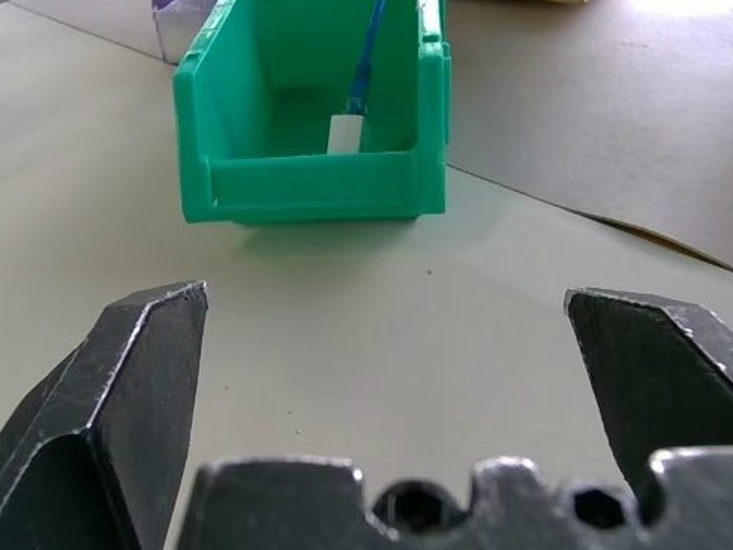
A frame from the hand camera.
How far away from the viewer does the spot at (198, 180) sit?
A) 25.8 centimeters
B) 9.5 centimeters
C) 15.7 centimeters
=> A
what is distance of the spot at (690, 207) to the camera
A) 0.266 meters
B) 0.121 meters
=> A
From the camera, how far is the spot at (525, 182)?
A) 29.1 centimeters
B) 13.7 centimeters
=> A
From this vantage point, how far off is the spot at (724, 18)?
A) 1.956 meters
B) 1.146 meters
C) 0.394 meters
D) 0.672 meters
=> C
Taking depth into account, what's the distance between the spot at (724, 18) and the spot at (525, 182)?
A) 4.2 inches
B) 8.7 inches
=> B
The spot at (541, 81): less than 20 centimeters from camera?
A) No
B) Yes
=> A
